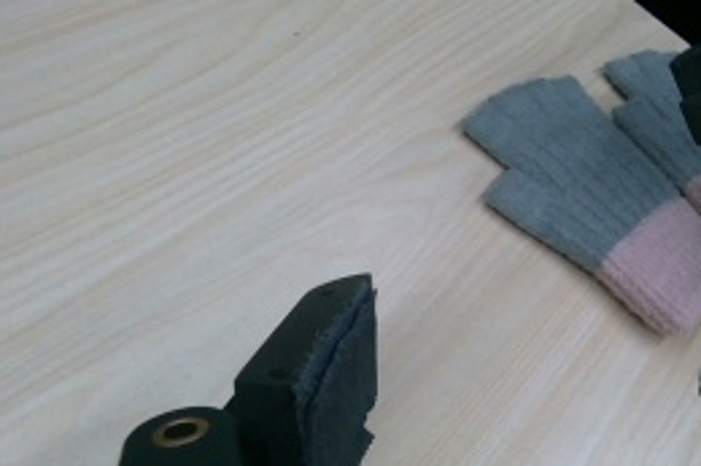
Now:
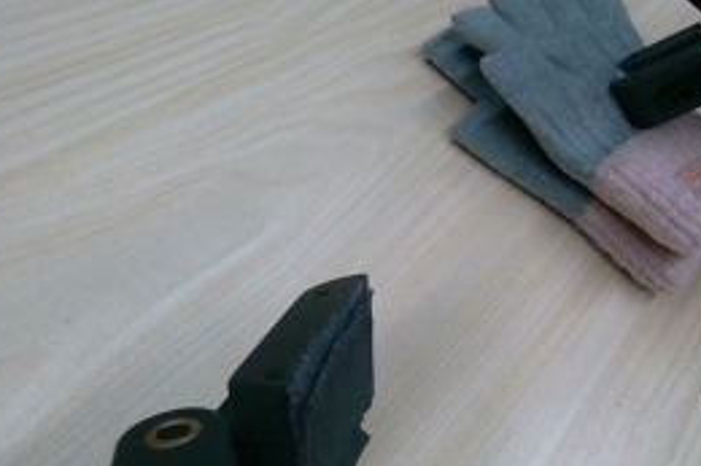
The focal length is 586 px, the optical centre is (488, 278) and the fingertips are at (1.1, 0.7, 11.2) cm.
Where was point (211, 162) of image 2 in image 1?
[286, 240]
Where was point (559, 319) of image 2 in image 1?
[580, 362]
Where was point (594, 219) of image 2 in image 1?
[610, 271]
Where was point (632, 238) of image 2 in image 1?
[643, 288]
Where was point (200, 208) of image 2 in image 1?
[280, 280]
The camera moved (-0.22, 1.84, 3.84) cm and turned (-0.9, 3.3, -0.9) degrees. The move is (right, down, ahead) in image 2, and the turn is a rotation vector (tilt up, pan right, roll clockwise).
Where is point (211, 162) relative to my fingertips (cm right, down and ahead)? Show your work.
Match in image 1: (286, 240)
Lens distortion: small
Without the rotation = (286, 240) rotated by (0.9, -3.3, 0.9) degrees = (248, 226)
Disparity in y = 226 − 162 = 64 px
Pixels from centre = 226 − 278 = -52 px
Depth = (focal length × move down − pixels from centre × move ahead) / disparity = (586 × 1.84 − (-52) × 3.84) / 64 = (1078.24 − (-199.68)) / 64 = 1277.92 / 64 = 20.0 cm
Right of the camera = (x − centre x) × depth / focal length = (211 − 488) × 20.0 / 586 = -9.5 cm
Down from the camera = (y − centre y) × depth / focal length = (162 − 278) × 20.0 / 586 = -4.0 cm
Offset = (right, down, depth) − fingertips = (-9.5, -4.0, 20.0) − (1.1, 0.7, 11.2) = (-10.6, -4.7, 8.8) cm
Between the fingers? no
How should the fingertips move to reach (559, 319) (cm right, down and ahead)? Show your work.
Match in image 1: (580, 362)
Lens distortion: small
Without the rotation = (580, 362) rotated by (0.9, -3.3, 0.9) degrees = (544, 353)
Disparity in y = 353 − 319 = 34 px
Pixels from centre = 353 − 278 = 75 px
Depth = (focal length × move down − pixels from centre × move ahead) / disparity = (586 × 1.84 − 75 × 3.84) / 34 = (1078.24 − 288) / 34 = 790.24 / 34 = 23.2 cm
Right of the camera = (x − centre x) × depth / focal length = (559 − 488) × 23.2 / 586 = 2.8 cm
Down from the camera = (y − centre y) × depth / focal length = (319 − 278) × 23.2 / 586 = 1.6 cm
Offset = (right, down, depth) − fingertips = (2.8, 1.6, 23.2) − (1.1, 0.7, 11.2) = (1.7, 0.9, 12.0) cm
Between the fingers? no
